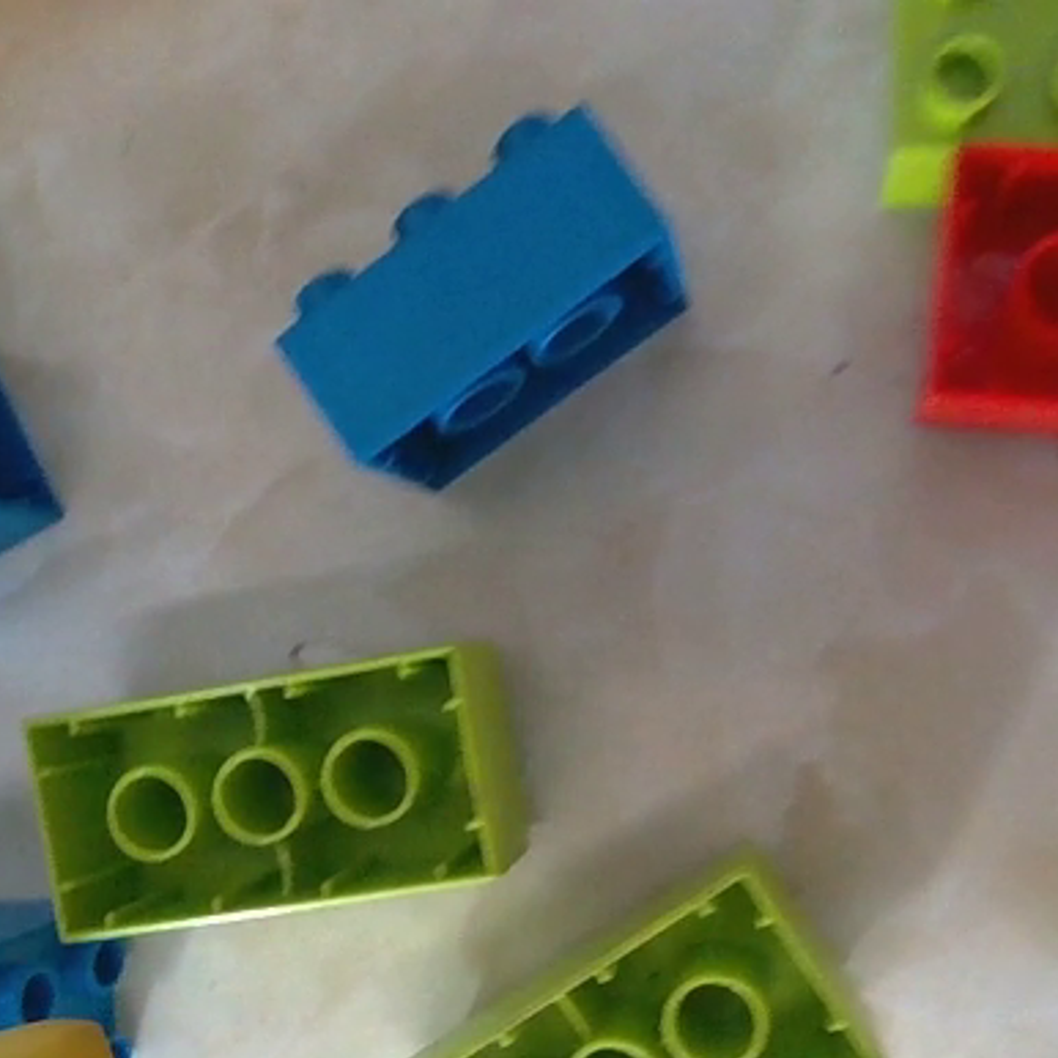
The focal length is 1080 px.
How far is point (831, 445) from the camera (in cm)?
15.6
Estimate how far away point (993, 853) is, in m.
0.156
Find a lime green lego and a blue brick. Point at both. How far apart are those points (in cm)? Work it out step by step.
Lime green lego: pixel (341, 782), depth: about 14.6 cm
Blue brick: pixel (516, 286), depth: about 12.9 cm
Offset in the image plane: about 6.6 cm
Depth offset = 14.6 - 12.9 = 1.7 cm
Straight-line distance = sqrt(offset in the image plane^2 + depth offset^2) = sqrt(6.6^2 + 1.7^2) = 6.8 cm
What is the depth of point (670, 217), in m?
0.158
